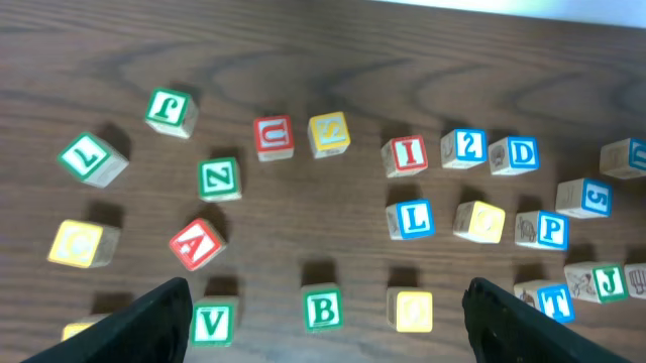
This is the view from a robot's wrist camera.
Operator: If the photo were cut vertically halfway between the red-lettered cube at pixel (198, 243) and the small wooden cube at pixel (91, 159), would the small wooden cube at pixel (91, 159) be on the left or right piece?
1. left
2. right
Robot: 1. left
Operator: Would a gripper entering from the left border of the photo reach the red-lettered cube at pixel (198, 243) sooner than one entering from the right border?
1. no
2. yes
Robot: 2. yes
